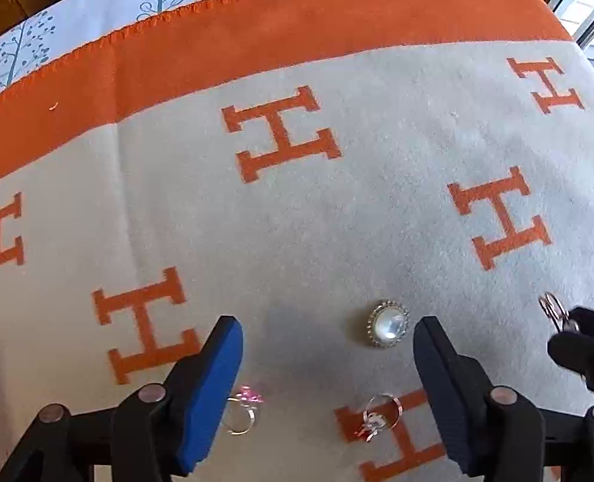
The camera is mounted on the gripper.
What's the depth to the point at (166, 421), in cm? I'd say 7.1 cm.
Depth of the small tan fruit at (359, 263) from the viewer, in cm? This image doesn't seem to have a small tan fruit in it.
What's the depth of the point at (472, 308) in this frame, in cm? It's 14.5 cm away.
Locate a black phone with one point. I don't see a black phone.
